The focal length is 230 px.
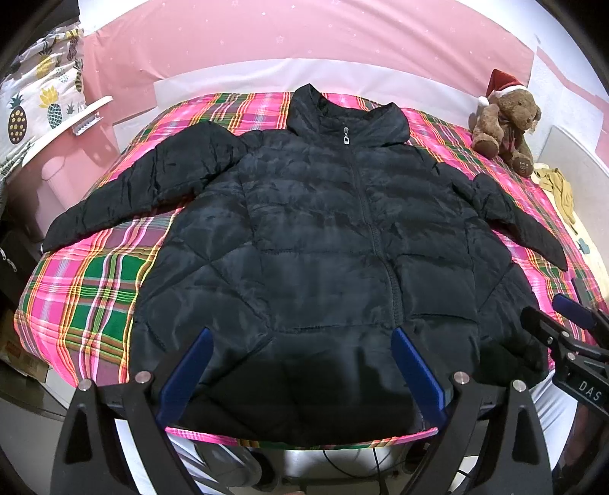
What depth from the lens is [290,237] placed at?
254mm

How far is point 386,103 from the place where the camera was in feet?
2.469

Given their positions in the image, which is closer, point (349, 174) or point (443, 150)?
point (349, 174)

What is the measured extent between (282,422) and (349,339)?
0.086 metres

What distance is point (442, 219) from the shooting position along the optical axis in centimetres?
30.2

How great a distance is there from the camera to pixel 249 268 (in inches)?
8.88

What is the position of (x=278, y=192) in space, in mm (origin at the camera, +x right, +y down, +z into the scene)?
(-30, -93, 303)

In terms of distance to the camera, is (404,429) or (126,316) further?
(126,316)

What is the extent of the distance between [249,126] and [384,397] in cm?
63.8

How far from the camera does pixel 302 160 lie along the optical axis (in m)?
0.364

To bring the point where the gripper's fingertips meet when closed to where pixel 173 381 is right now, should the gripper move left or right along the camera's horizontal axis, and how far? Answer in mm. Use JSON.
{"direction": "left", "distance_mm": 47}

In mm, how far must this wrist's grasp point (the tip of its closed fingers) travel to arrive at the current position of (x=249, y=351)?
77

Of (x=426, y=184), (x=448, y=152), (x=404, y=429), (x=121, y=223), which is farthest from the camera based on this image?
(x=448, y=152)

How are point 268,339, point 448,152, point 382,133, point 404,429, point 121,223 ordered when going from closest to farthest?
point 404,429 < point 268,339 < point 121,223 < point 382,133 < point 448,152

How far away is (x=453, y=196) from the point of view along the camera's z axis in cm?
35.1

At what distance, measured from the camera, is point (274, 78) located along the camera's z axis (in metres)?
0.697

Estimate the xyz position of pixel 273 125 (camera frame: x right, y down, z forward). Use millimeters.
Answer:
(-76, -366, 553)

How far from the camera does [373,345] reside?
0.562 ft

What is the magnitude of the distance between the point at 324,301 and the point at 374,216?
5.86 inches

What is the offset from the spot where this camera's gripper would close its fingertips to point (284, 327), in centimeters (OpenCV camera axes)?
(-1.5, 2.3, 6.9)

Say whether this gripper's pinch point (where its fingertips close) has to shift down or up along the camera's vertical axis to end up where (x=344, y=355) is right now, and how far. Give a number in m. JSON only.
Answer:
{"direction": "down", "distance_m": 0.037}

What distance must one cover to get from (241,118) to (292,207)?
1.538ft

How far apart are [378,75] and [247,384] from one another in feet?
3.335

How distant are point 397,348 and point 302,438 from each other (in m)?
0.107

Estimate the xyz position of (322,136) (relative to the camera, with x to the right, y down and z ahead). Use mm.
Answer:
(44, -258, 436)

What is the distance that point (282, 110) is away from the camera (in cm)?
61.4

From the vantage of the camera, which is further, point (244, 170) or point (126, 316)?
point (244, 170)
